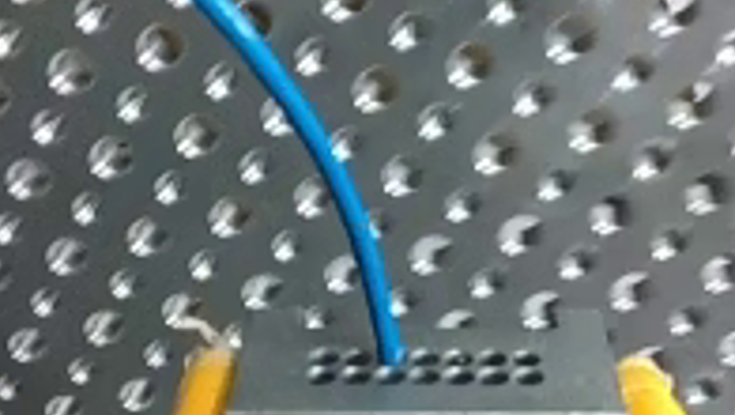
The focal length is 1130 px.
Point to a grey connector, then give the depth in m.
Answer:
(420, 394), 0.114 m

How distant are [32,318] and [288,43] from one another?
94mm

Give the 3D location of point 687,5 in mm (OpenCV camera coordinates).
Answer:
(60, -38, 211)

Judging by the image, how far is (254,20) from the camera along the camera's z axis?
22.3cm

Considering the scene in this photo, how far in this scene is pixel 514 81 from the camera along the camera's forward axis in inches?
8.75

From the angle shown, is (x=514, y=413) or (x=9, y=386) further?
(x=9, y=386)

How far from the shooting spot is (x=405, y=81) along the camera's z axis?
0.225 m

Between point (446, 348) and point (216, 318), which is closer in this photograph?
point (446, 348)

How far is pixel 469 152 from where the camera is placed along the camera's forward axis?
0.758 feet

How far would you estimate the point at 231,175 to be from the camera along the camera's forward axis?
0.789 ft

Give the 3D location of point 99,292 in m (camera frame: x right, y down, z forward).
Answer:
(-0.061, 0.019, 0.259)

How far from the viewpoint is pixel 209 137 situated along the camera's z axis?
0.789 feet

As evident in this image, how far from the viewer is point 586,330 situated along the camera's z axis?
12.3 cm

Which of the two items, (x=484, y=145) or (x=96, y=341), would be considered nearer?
(x=484, y=145)

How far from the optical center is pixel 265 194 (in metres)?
0.242

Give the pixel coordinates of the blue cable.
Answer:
[250, 39]

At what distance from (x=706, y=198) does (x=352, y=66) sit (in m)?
0.078

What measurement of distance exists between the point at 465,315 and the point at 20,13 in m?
0.112
